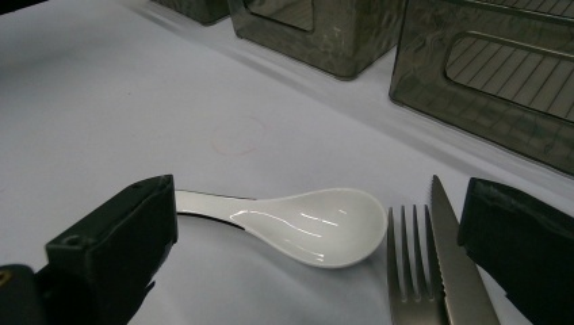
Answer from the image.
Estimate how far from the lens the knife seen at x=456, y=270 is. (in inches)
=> 5.1 inches
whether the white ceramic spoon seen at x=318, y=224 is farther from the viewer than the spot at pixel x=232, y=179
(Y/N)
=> N
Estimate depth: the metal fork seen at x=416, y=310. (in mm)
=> 123 millimeters
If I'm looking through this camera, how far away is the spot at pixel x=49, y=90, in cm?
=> 27.6 centimeters
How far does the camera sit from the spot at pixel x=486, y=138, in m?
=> 0.179 meters
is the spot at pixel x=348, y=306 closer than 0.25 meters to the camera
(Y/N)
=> Y
